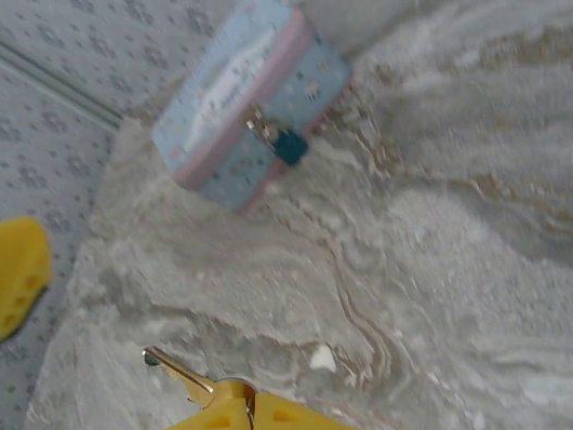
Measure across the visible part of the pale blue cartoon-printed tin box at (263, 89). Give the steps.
True size ≈ 16.4 cm
Edges: (194, 191), (309, 23)
Size in pixels = √((309 − 194)² + (191 − 23)²) = 204 px
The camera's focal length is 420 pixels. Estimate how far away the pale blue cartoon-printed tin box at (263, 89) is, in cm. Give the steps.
Distance = focal length × true size ÷ size in pixels = 420 × 16.4 ÷ 204 = 33.8 cm
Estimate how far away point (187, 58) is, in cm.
66.3
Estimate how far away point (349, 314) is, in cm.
29.3
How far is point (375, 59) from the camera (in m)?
0.36
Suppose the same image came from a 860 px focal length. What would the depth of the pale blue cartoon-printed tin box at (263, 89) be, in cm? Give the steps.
Distance = focal length × true size ÷ size in pixels = 860 × 16.4 ÷ 204 = 69.1 cm
